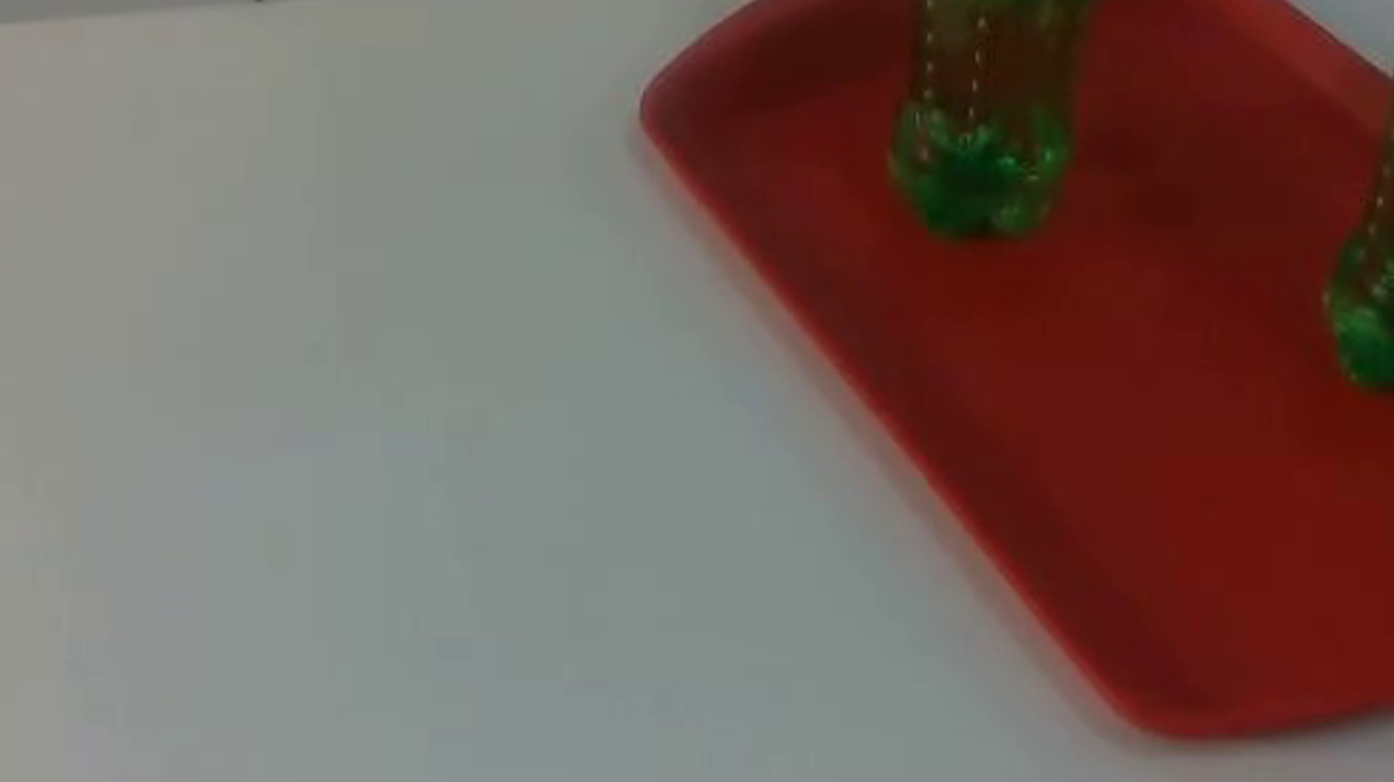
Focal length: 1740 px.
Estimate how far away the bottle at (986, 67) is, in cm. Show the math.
Real size ≈ 5.4 cm
Opposite edges: (912, 60), (1076, 77)
Size in the image = sqrt((1076 - 912)^2 + (77 - 60)^2) = 165 px
Distance = focal length * real size / size in the image = 1740 * 5.4 / 165 = 56.9 cm
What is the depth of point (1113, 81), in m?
0.672
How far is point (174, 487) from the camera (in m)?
0.547
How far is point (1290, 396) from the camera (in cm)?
55.9
